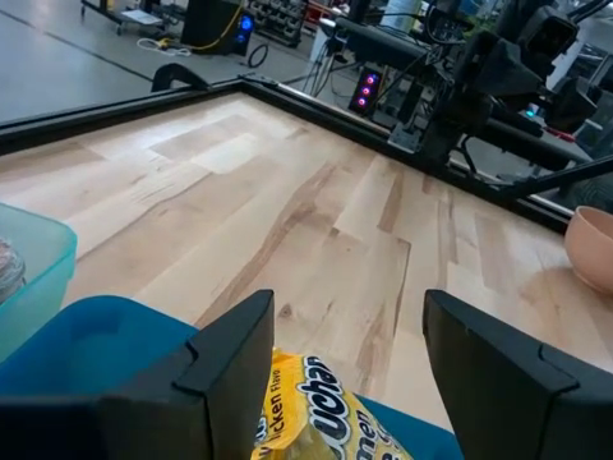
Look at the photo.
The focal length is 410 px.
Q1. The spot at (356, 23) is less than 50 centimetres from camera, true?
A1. No

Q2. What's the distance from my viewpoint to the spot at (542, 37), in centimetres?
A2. Approximately 49.1 centimetres.

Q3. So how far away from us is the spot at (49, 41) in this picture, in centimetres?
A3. Approximately 343.9 centimetres.

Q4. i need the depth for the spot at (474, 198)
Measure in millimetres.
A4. Roughly 683 millimetres from the viewpoint.

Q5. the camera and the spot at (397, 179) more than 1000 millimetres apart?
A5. No

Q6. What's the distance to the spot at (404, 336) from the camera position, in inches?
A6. Its depth is about 12.9 inches.

